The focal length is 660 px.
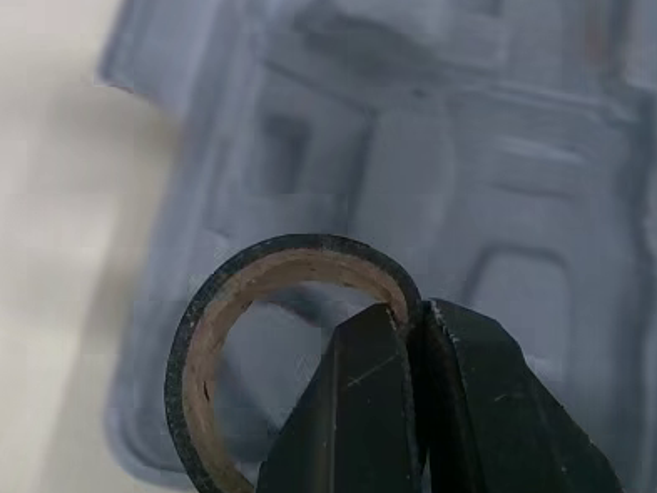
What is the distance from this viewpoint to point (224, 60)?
161mm

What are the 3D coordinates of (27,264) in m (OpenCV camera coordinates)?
(-0.073, 0.004, 0.160)

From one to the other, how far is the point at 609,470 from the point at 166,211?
11.1cm

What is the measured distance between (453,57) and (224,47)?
5.7 cm

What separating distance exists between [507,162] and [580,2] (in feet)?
0.17

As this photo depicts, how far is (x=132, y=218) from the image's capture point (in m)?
0.16

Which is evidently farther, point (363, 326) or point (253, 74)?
point (253, 74)

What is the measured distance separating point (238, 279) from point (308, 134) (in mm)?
76

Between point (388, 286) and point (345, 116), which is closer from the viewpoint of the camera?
point (388, 286)

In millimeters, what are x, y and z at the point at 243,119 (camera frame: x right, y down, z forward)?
(-21, -31, 162)

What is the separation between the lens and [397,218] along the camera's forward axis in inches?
6.12

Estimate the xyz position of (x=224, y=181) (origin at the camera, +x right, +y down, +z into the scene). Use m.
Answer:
(-0.025, -0.015, 0.157)

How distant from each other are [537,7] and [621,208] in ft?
0.20

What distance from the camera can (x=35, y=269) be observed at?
0.16 metres

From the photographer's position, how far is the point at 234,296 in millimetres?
95

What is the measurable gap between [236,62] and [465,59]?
5.8 centimetres

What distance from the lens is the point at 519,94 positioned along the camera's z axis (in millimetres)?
169

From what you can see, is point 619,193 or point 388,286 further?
point 619,193

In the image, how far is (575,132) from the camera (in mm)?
166

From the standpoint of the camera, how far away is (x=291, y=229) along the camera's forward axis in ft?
0.51

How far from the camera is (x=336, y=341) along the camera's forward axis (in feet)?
0.27
